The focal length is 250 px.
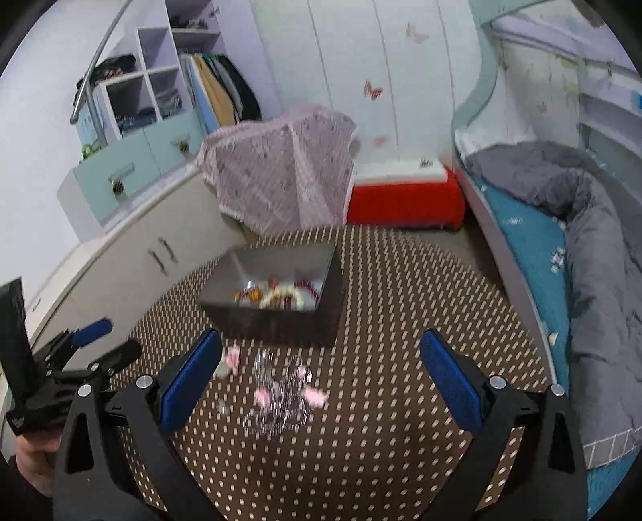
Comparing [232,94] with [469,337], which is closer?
[469,337]

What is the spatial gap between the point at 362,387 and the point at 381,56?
1639 millimetres

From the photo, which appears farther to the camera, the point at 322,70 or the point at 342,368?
the point at 322,70

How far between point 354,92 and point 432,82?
50.0 cm

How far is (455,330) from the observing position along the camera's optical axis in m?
0.219

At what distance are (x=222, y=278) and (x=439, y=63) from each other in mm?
1635

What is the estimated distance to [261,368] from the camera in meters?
0.235

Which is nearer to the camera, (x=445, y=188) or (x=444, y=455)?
(x=444, y=455)

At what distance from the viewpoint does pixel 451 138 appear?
1302mm

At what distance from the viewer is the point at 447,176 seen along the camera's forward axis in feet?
3.966

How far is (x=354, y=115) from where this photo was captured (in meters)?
1.389

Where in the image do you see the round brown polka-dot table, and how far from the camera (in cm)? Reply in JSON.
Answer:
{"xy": [401, 401], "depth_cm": 18.1}

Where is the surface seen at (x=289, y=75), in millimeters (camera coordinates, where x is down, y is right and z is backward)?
(-1203, -202, -1267)

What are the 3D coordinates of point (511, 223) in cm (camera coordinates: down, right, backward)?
(-14.6, 72.6, -72.6)

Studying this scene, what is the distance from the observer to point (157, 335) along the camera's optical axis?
11.94 inches

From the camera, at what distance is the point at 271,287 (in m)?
0.326

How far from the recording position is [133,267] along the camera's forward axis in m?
0.678

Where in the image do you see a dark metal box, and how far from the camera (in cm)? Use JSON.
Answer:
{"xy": [281, 317], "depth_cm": 21.7}

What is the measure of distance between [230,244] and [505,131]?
184.2cm
